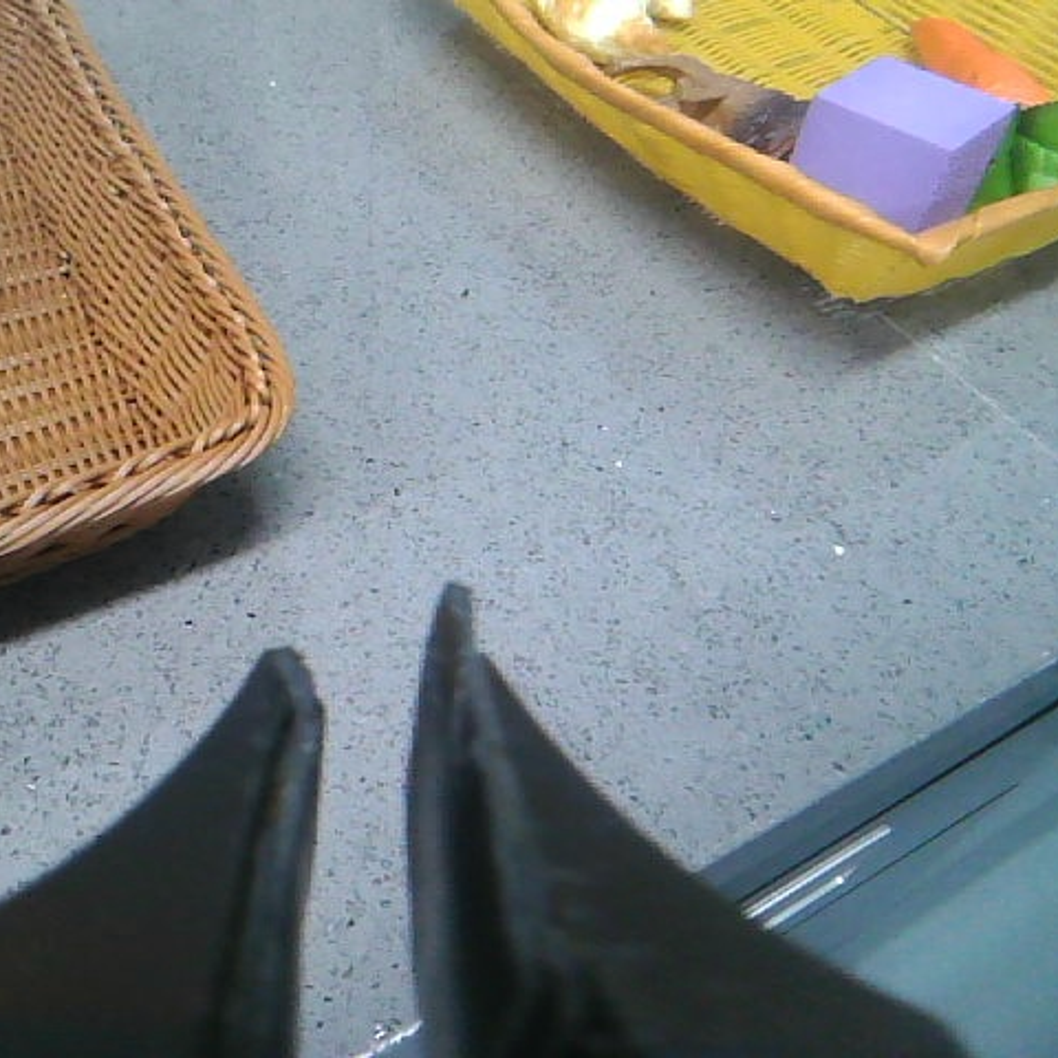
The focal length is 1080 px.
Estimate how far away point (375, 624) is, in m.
0.353
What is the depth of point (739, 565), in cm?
37.5
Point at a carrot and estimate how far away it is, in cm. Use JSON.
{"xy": [953, 54], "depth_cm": 54.6}
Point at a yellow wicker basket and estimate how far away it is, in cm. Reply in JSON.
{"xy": [796, 45], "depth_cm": 60.7}
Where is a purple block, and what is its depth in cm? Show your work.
Location: (900, 137)
Edges: (819, 95), (982, 177)
Apparent size = √((982 - 819)² + (177 - 95)²) = 182 px
Physical size ≈ 7.6 cm
Depth = focal length · physical size / apparent size = 1080 · 7.6 / 182 = 45.1 cm
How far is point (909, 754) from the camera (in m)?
0.332
